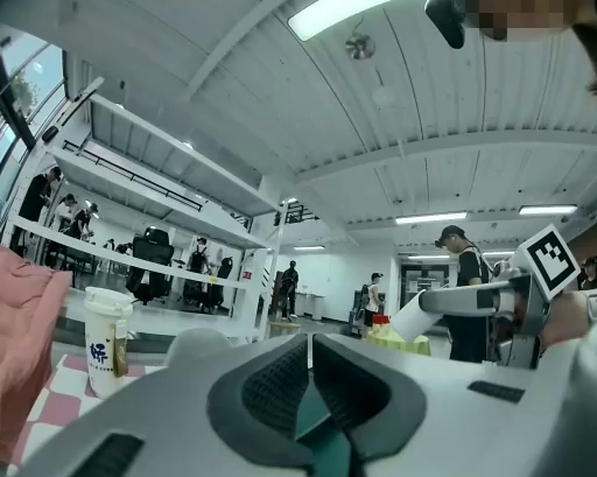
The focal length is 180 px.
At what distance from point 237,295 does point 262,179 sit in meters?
1.62

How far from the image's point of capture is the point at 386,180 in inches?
100.05

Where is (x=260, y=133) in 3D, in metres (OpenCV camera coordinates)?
(-0.508, -1.394, 2.149)

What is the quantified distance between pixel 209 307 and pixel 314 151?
9.016 ft

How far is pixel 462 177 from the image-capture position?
6.502 feet

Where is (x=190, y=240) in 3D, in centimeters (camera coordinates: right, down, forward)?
(-376.1, 4.7, 566.5)

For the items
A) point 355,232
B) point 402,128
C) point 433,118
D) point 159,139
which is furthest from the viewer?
point 355,232

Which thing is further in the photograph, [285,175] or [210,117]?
[285,175]

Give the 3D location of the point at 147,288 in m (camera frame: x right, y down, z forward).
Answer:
(-1.721, 0.542, 1.620)

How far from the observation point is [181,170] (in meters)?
1.38

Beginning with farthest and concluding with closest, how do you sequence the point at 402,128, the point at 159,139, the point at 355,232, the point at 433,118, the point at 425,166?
1. the point at 355,232
2. the point at 425,166
3. the point at 402,128
4. the point at 433,118
5. the point at 159,139

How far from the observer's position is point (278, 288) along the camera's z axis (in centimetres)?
474.0

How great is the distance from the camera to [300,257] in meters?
5.31

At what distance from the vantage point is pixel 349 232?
4200 millimetres

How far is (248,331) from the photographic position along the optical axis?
150.3 cm

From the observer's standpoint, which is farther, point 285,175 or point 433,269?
point 433,269

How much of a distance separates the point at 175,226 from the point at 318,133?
1919mm

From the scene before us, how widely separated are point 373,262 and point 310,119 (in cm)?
375.4

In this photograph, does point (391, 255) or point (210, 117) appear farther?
point (391, 255)

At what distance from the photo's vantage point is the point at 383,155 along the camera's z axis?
6.368 feet

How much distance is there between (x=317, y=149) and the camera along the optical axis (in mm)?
2285

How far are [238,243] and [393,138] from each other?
2.17 m

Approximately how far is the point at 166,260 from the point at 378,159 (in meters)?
2.80
